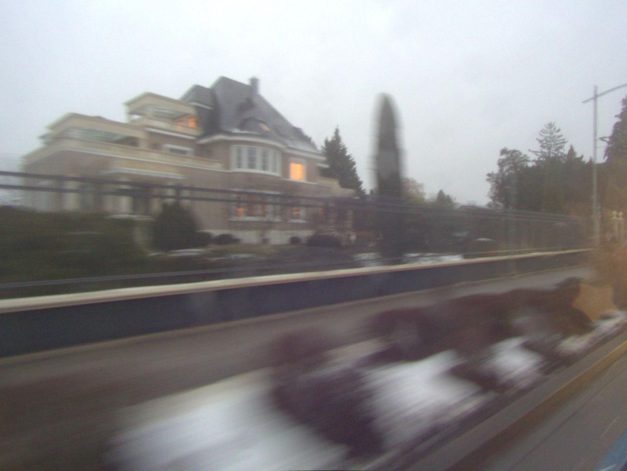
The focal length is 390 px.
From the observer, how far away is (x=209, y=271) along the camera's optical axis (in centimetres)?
585

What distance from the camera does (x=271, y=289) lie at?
21.0ft

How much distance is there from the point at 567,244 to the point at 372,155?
11.3m

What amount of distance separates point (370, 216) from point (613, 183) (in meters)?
27.1

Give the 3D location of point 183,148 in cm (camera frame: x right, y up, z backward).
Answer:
(-937, 608, -2862)

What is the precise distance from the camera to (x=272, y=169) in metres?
29.7

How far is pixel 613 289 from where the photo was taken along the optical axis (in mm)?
7259

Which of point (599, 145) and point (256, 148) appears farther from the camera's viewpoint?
point (256, 148)

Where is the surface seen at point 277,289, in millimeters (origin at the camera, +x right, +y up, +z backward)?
(-594, -861, -6502)

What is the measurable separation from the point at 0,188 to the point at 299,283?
4.18m

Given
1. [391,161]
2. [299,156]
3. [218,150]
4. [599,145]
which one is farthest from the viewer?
[299,156]

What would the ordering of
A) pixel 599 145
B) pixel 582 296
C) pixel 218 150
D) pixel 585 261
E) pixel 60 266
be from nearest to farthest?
pixel 582 296 < pixel 60 266 < pixel 585 261 < pixel 599 145 < pixel 218 150

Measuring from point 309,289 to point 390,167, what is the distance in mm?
4860

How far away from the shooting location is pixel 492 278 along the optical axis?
11.1 meters

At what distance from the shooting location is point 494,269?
38.3 ft

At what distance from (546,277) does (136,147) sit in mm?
22352

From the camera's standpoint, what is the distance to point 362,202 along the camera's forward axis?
796 cm

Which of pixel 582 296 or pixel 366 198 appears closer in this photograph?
pixel 582 296

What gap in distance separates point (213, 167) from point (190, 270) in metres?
23.0

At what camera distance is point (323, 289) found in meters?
7.15

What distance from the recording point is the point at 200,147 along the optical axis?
29550 mm

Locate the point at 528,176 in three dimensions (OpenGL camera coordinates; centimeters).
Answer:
(1923, 505, -3402)
